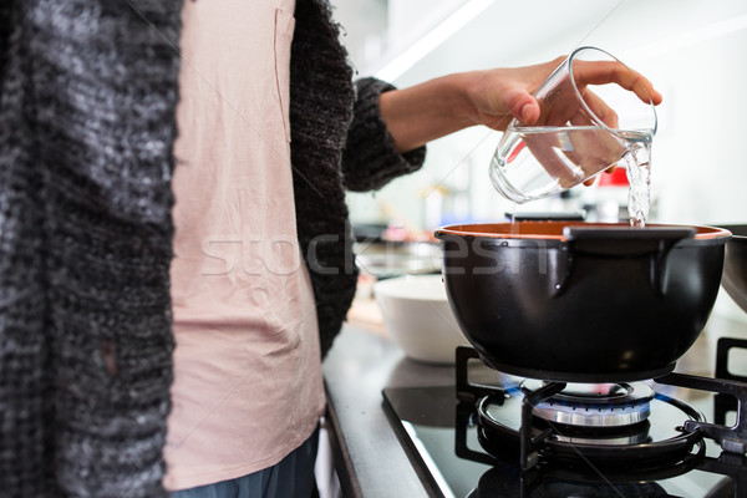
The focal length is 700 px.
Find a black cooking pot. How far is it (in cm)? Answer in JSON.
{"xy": [583, 294], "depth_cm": 43.5}
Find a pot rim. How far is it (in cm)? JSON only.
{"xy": [558, 230], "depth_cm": 60.9}
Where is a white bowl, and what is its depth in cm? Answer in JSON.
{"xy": [420, 318], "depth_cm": 70.9}
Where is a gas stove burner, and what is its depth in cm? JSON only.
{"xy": [591, 437], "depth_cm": 49.2}
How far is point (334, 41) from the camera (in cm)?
60.8
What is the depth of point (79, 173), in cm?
41.2
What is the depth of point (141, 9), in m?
0.416
